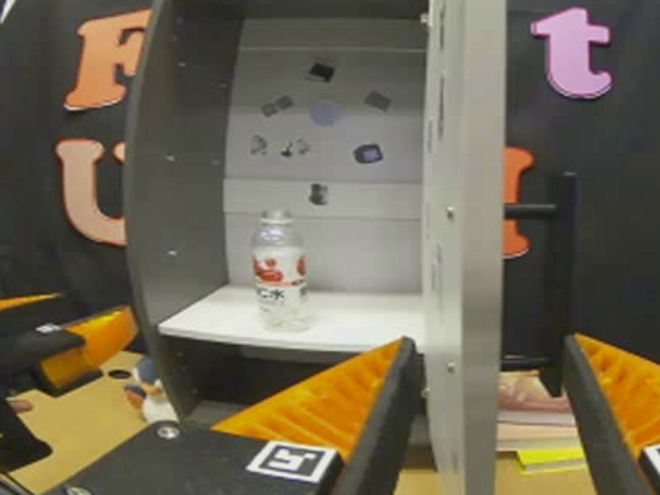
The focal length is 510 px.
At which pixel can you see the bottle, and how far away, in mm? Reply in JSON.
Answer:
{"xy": [278, 269], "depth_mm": 629}

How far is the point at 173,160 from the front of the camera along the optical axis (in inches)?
27.27

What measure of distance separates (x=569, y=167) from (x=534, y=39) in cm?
35.3

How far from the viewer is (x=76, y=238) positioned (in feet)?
3.964

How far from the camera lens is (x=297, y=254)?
0.637 m

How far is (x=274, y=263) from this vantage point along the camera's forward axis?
24.63 inches

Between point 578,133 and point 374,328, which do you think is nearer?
point 374,328

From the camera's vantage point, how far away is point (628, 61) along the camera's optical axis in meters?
0.915

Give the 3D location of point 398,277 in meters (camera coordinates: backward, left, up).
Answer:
(-0.900, -0.122, -0.063)

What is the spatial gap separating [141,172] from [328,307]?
0.392m

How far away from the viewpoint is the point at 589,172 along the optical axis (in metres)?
0.969

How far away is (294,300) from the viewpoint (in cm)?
65.3

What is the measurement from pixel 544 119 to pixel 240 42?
2.230ft

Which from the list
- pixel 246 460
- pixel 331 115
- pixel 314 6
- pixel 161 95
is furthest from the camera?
pixel 331 115

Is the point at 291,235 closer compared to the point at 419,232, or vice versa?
the point at 291,235

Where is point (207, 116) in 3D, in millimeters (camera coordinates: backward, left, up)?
(-783, 212, 231)

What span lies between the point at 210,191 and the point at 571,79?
81.9 cm

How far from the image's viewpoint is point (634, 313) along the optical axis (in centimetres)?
98.6

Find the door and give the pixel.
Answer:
(467, 204)
